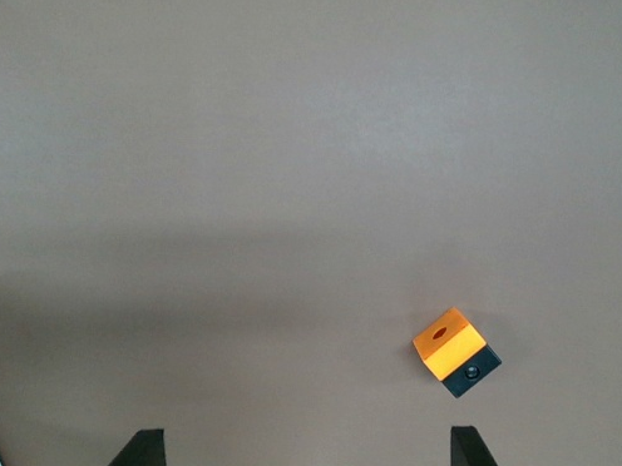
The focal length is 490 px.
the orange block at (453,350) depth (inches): 21.8
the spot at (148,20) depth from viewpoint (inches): 23.1
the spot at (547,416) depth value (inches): 25.1
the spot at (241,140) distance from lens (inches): 23.7
